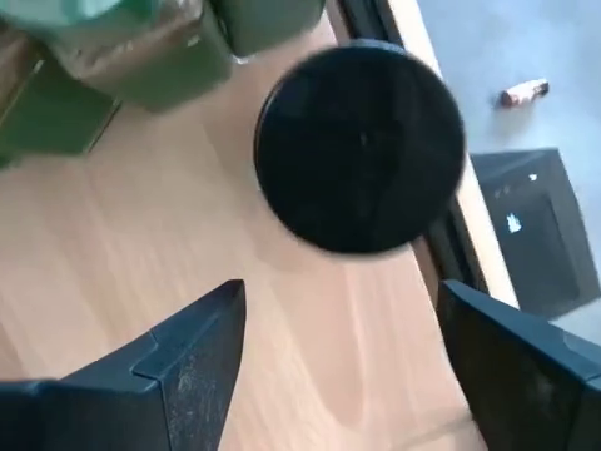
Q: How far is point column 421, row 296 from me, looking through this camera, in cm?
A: ~20.5 centimetres
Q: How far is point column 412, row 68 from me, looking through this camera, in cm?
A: ~8.6 centimetres
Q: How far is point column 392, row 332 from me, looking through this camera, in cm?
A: ~20.7 centimetres
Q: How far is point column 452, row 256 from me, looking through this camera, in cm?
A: ~22.1 centimetres
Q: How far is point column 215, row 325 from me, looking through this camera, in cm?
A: ~8.0 centimetres
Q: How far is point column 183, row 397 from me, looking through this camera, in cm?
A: ~6.7 centimetres
